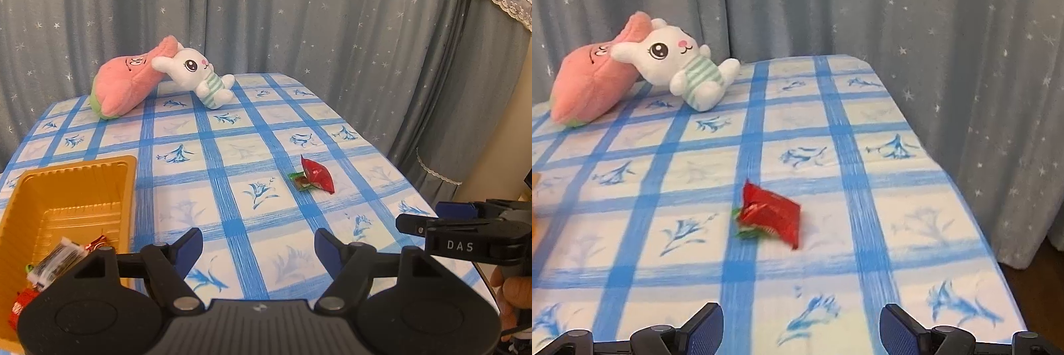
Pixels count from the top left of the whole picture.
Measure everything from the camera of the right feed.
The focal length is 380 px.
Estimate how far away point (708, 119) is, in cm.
53.9
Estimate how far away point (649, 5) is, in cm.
62.7
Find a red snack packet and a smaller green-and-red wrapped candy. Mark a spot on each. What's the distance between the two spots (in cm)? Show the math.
Red snack packet: pixel (772, 214), depth ~ 33.0 cm
Smaller green-and-red wrapped candy: pixel (746, 231), depth ~ 34.9 cm
Offset across the image ~ 2.9 cm
Depth offset = 34.9 - 33.0 = 1.9 cm
Distance = sqrt(offset across the image**2 + depth offset**2) = sqrt(2.9**2 + 1.9**2) = 3.5 cm
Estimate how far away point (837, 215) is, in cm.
36.7
